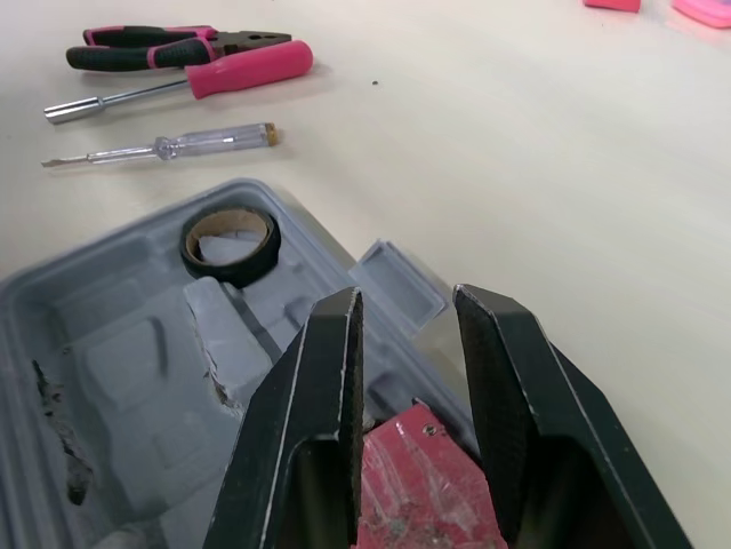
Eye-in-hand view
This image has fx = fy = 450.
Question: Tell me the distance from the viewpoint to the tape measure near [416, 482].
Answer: Approximately 0.137 m.

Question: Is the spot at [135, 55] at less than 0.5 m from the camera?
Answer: yes

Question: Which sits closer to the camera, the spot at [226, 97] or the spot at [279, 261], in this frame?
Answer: The spot at [279, 261] is closest.

